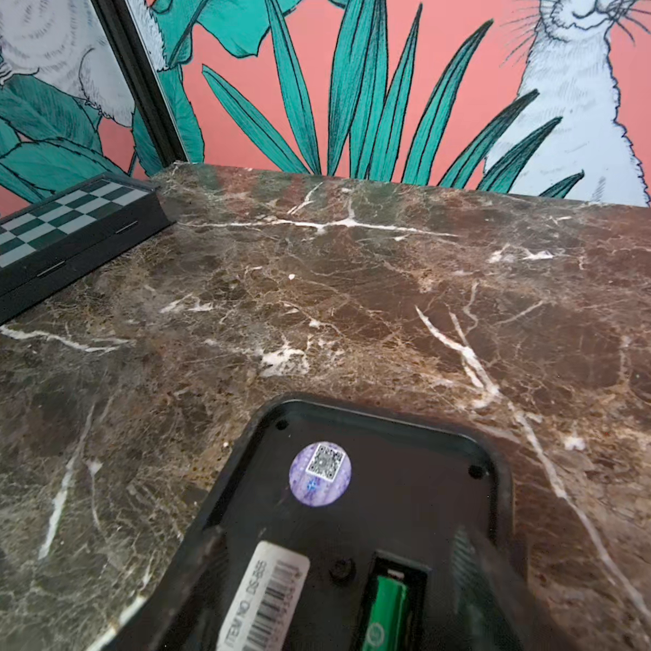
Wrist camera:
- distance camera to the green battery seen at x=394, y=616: 10.1 centimetres
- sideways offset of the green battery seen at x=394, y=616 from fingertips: Right 1.5 centimetres
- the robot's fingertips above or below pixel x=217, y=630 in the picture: Above
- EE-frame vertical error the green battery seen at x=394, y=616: Down 2.2 centimetres
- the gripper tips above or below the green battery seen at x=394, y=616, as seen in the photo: Above
